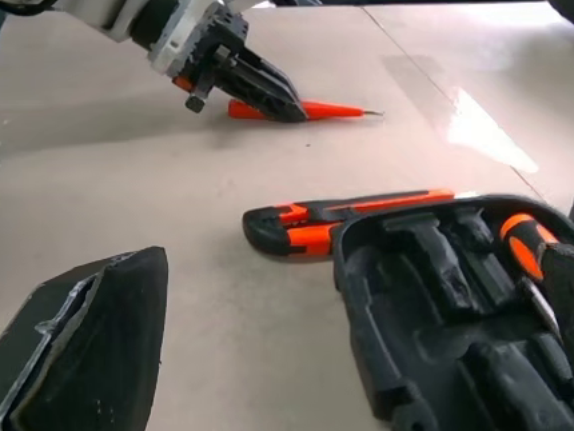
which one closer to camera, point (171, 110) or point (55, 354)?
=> point (55, 354)
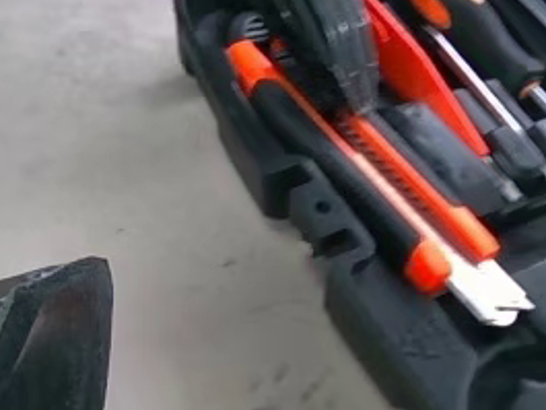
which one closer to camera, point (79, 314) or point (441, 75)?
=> point (79, 314)
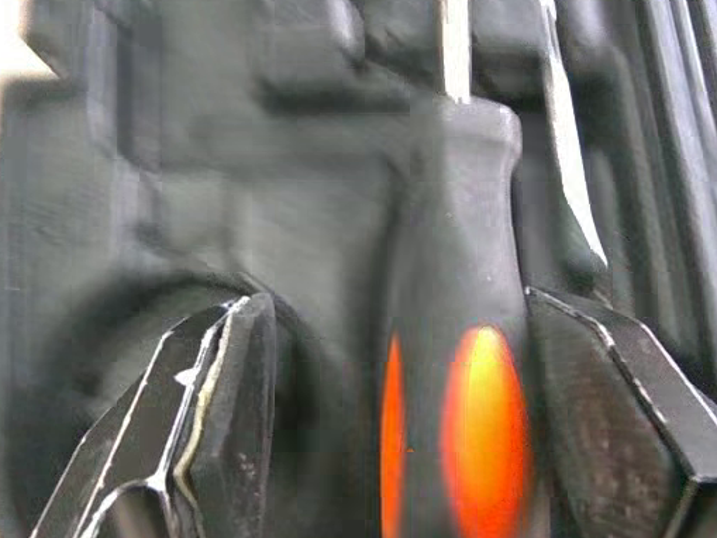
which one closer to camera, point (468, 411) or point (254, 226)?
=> point (468, 411)
